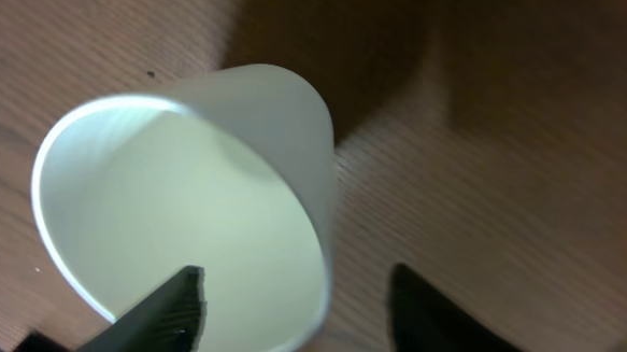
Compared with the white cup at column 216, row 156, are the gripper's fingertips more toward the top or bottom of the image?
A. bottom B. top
A
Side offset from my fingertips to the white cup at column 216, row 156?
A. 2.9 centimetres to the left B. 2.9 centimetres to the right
A
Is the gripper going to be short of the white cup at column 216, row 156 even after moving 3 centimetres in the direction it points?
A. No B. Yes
B
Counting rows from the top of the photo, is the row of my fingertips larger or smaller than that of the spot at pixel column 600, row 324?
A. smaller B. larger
A
